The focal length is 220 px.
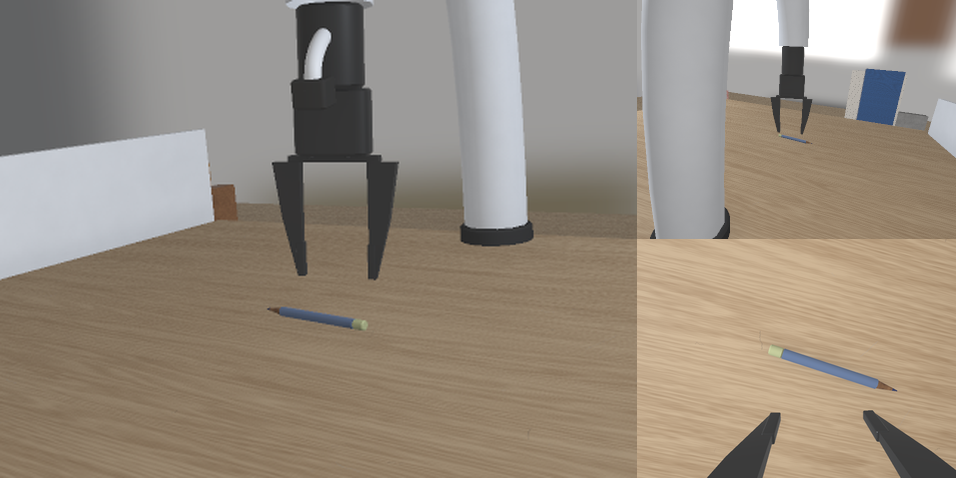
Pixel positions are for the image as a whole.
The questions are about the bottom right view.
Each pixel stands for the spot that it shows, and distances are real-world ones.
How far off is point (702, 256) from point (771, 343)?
8.9 centimetres

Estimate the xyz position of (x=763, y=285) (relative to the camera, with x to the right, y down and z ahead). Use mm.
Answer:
(-27, -61, 184)

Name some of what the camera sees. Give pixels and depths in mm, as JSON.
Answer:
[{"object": "pen", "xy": [827, 368], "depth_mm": 183}]

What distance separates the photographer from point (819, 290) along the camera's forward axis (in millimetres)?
184

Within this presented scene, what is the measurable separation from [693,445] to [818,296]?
17.3 cm

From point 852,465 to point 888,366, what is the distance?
3.91 inches

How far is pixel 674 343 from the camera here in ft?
0.626

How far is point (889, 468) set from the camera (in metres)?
0.204

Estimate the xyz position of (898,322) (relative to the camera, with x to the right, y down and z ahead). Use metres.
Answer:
(0.089, -0.032, 0.187)

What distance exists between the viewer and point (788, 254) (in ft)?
0.593

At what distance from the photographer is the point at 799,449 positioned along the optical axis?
0.202 metres

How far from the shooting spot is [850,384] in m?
0.194

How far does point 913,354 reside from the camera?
19.0 centimetres

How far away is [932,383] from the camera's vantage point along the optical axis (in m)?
0.193

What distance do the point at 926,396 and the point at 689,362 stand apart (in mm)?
214
